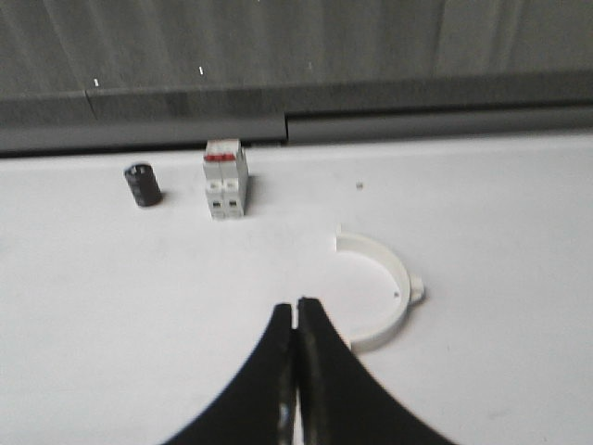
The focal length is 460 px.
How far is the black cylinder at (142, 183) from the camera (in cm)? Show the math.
Physical size ≈ 4.9 cm
Opposite edges: (135, 164), (151, 205)
Size in pixels = sqrt((151 - 135)^2 + (205 - 164)^2) = 44 px
Distance from the camera = focal length * physical size / size in pixels = 460 * 4.9 / 44 = 51.2 cm
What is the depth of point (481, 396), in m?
0.339
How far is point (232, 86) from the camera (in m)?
0.528
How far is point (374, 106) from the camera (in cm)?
54.1
